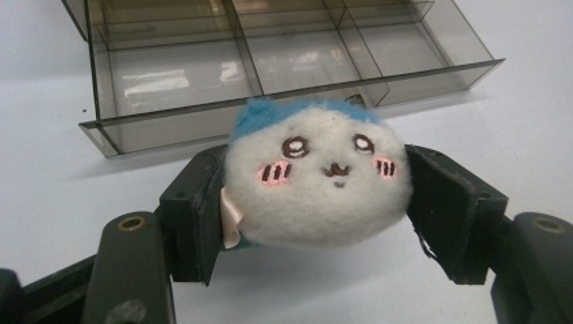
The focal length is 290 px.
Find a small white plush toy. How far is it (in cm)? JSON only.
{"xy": [318, 178], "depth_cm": 7.3}
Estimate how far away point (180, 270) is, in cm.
7.1
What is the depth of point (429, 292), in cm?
13.7
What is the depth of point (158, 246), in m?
0.060
